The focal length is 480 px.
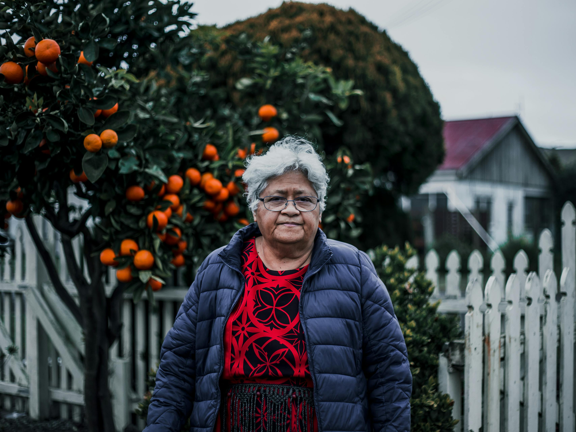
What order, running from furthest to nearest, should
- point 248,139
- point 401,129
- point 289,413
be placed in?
point 401,129 → point 248,139 → point 289,413

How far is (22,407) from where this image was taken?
3.89 meters

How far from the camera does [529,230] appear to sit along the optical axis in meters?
19.0

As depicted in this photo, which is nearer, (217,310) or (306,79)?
(217,310)

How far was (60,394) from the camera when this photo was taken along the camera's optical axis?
3672 mm

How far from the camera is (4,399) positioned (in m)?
3.96

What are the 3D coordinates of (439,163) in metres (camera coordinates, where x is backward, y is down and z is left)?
(-6.40, -0.71, -2.03)

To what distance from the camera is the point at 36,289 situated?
3724mm

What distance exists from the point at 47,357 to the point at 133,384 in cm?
73

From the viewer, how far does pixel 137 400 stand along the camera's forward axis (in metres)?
3.40

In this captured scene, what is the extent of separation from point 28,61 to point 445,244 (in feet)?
36.4

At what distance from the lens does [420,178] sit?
607 cm

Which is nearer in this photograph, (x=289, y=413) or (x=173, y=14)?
(x=289, y=413)

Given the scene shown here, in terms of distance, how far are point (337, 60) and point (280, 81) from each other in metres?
1.40

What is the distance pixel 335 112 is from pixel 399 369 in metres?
3.23

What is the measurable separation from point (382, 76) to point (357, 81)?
33cm

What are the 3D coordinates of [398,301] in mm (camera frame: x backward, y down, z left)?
(-2559, 457, -590)

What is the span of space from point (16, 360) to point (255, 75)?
115 inches

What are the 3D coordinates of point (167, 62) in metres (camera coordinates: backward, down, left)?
(-3.01, -0.95, 0.75)

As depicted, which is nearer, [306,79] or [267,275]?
[267,275]

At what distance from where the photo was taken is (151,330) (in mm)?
3415

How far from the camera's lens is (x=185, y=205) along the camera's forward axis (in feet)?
8.36

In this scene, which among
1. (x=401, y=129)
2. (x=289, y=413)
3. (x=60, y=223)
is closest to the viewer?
(x=289, y=413)
